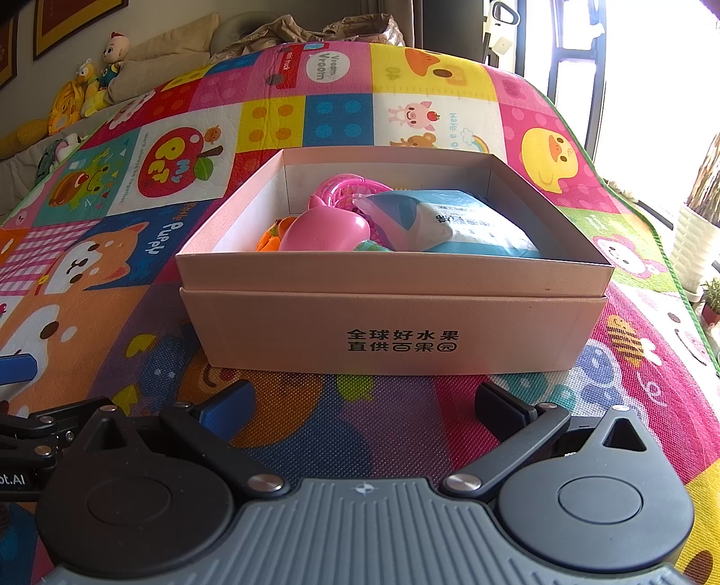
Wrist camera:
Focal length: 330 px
Operator: Pixel (x=451, y=62) is how far from the camera? Reply in plain English.
Robot: Pixel (x=451, y=62) sits about 45.3 cm away.
Operator: is pixel (x=555, y=77) further away than 100 cm from cam
Yes or no?
Robot: Yes.
Operator: Is pixel (x=484, y=347) at less than 35 cm from the camera? Yes or no?
Robot: Yes.
